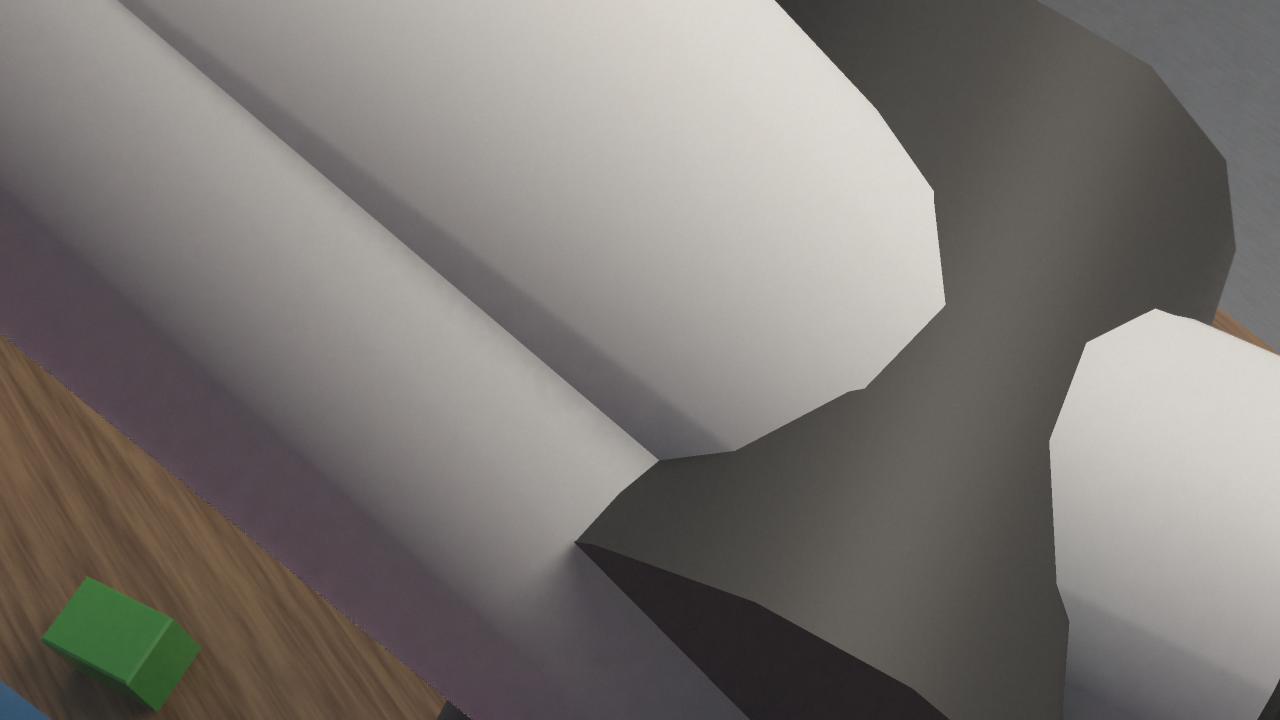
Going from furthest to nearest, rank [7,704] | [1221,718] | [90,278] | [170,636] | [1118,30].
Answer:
[1118,30] > [170,636] > [7,704] > [1221,718] > [90,278]

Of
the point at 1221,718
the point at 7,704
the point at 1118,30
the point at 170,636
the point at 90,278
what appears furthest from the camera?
the point at 1118,30

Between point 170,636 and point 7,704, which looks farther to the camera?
point 170,636

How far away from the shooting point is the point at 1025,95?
0.23 metres

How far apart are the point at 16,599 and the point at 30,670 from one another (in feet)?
0.09

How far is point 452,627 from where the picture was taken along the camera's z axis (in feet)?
0.68

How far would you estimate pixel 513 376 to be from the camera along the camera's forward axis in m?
0.18

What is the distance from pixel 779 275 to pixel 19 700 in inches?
13.36

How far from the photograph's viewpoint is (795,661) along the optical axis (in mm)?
199

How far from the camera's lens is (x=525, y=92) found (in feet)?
0.54

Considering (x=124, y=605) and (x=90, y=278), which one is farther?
(x=124, y=605)

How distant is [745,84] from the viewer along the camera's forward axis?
0.609ft

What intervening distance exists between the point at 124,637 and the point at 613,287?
1.138ft

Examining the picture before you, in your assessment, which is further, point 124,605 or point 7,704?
point 124,605

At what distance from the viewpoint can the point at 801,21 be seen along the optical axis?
0.25 metres

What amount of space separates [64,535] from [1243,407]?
42.4 centimetres

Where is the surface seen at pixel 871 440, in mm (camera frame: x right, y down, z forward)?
(30, 10, 200)

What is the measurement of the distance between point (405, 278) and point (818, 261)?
53 mm

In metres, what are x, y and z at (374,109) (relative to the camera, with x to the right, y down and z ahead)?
(-0.027, -0.025, 0.159)

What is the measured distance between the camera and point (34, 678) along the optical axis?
50.2 centimetres

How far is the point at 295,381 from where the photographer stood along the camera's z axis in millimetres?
174

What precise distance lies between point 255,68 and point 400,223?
24mm

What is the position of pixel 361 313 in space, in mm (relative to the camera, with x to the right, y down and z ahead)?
(-30, -5, 170)
